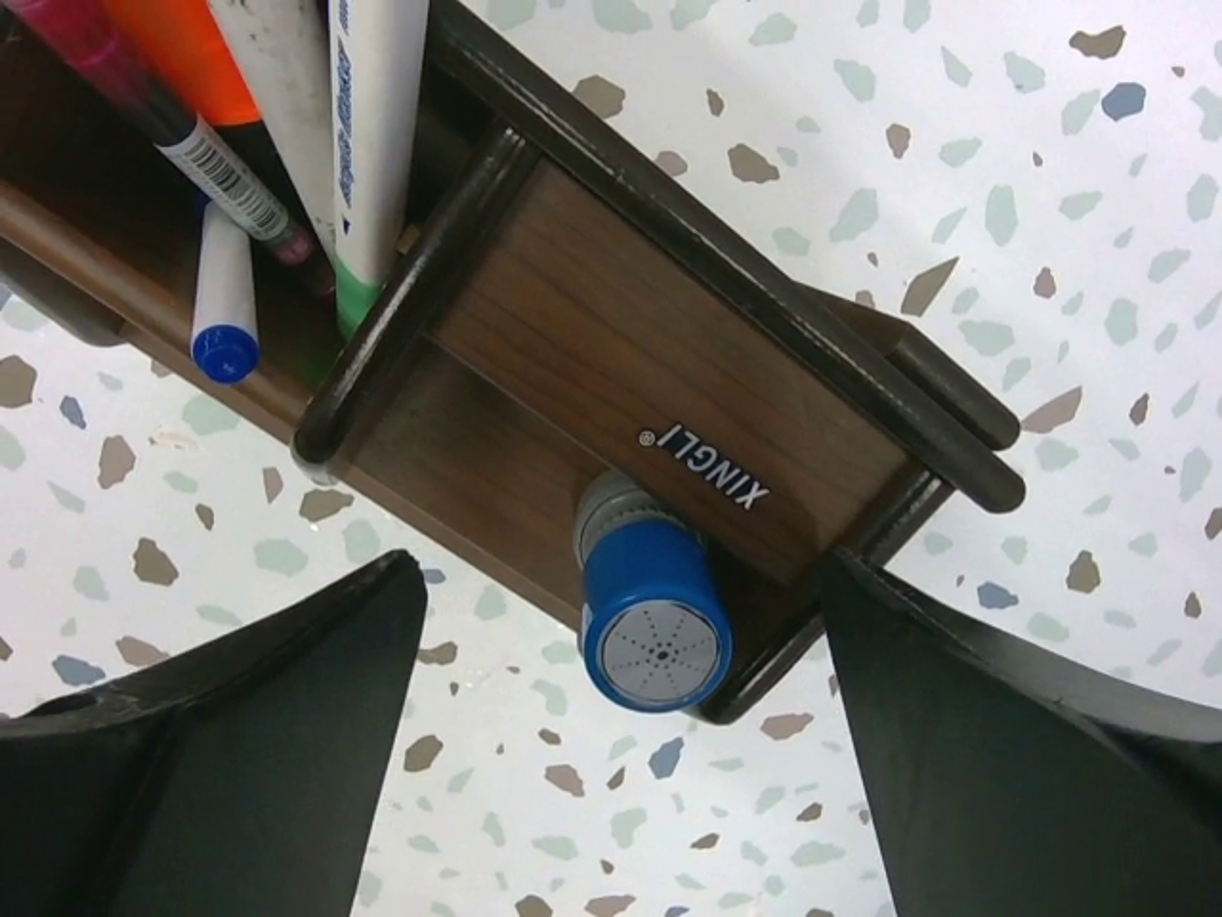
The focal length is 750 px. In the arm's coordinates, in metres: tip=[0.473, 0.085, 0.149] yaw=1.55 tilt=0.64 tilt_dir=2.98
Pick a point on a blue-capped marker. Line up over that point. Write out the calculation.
Blue-capped marker: pixel (655, 640)
Where the gripper would land: (619, 560)
Offset right in the image ~ 0.005 m
Offset up in the image ~ -0.009 m
Image right, in the arm's axes = (cos(yaw), sin(yaw)) = (cos(1.55), sin(1.55)) = (0.021, 1.000)
Image up, in the arm's axes = (-sin(yaw), cos(yaw)) = (-1.000, 0.021)
Move = offset right * image right + offset up * image up = 0.005 * (0.021, 1.000) + (-0.009) * (-1.000, 0.021) = (0.009, 0.005) m
Goal = tip + move = (0.473, 0.085) + (0.009, 0.005) = (0.482, 0.090) m
Length of the move = sqrt(0.009**2 + 0.005**2) = 0.010 m
Lined up before the move (within 0.02 m)? 0.010 < 0.02, so yes
